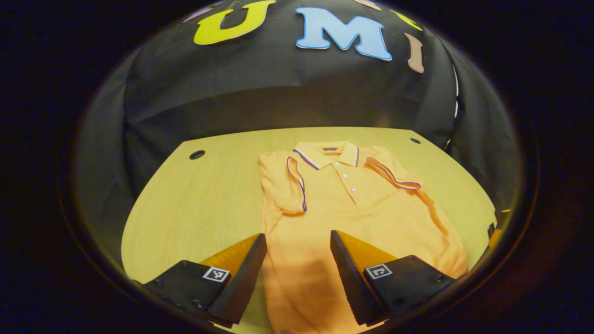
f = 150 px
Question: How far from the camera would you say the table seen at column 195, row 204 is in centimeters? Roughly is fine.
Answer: 23 cm

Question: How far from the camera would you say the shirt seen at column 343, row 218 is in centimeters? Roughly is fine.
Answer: 22 cm

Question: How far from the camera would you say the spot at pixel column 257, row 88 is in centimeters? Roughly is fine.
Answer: 41 cm

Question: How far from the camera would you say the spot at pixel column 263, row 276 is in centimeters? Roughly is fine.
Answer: 14 cm

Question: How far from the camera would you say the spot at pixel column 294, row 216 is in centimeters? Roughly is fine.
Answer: 22 cm

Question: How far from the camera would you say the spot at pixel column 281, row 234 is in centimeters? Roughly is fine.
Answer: 19 cm

